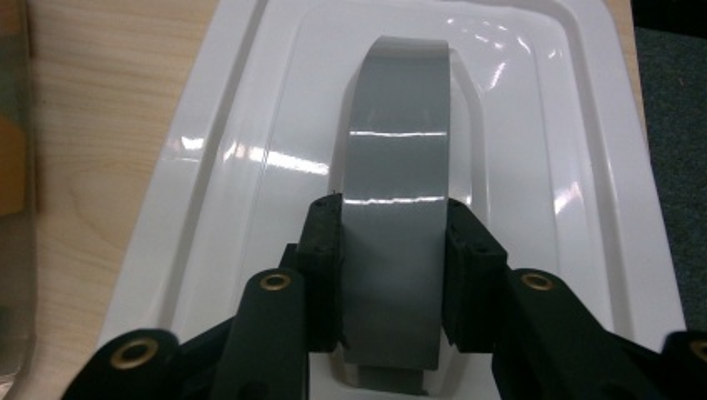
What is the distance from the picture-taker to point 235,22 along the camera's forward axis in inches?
6.05

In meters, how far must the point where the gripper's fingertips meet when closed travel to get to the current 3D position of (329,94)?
0.056

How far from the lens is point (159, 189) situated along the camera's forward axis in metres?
0.127

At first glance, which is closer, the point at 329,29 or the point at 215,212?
the point at 215,212

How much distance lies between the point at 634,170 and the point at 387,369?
0.121 meters

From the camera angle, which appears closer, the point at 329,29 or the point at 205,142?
the point at 205,142

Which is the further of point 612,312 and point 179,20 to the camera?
point 179,20

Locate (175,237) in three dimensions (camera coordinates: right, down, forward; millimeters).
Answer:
(-58, 12, 118)

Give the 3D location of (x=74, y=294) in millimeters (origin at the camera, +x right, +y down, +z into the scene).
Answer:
(-90, 31, 116)

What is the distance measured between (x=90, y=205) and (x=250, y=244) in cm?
6.3

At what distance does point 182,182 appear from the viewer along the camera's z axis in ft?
0.415

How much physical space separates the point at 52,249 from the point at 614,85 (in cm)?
21.9

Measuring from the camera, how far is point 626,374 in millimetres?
46

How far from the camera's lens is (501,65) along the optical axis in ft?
0.501

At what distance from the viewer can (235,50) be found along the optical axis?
14.6cm

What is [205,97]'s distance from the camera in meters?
0.139

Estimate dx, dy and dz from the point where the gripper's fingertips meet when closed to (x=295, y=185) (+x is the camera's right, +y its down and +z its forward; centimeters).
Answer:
(-2.8, -1.1, 1.1)

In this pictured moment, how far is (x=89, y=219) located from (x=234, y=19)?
9.8cm

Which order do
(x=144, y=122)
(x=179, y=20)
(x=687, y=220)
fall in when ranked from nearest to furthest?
(x=144, y=122) → (x=179, y=20) → (x=687, y=220)

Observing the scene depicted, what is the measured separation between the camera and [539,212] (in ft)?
0.426

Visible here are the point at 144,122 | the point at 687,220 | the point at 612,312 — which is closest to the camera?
the point at 612,312

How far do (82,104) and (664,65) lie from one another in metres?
1.285

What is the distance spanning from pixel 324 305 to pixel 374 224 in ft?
0.068

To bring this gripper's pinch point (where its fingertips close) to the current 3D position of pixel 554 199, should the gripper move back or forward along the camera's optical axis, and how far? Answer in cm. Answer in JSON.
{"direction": "forward", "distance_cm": 1.9}

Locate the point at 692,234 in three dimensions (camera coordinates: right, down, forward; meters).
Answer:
(0.736, 0.075, 0.780)

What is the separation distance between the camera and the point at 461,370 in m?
0.083

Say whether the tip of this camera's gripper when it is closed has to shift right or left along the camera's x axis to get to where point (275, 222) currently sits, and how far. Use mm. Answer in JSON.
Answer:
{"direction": "left", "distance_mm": 34}
